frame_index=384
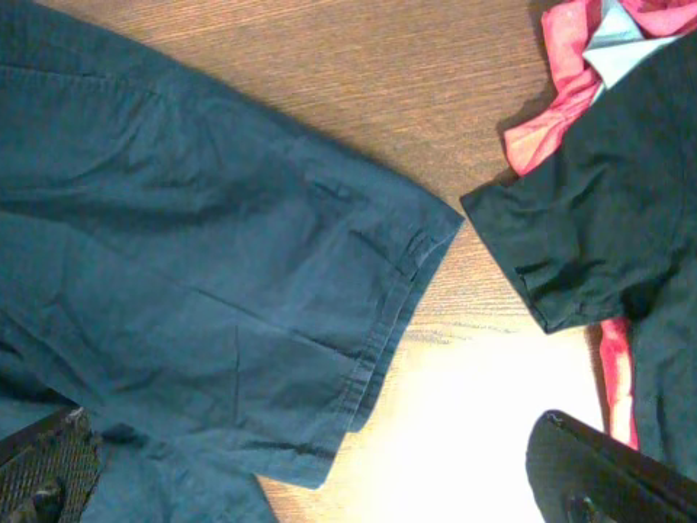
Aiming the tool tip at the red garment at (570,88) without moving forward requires 18.9 centimeters right and 4.3 centimeters up.
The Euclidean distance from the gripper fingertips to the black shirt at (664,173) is 36.7 centimeters.
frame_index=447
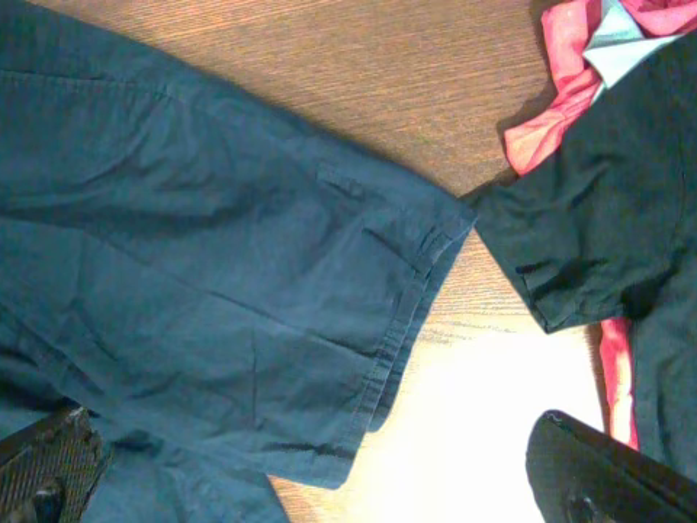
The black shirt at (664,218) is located 36.2 centimeters from the end effector's fingertips.
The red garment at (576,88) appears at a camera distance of 34.1 centimeters.
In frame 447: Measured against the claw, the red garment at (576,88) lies right.
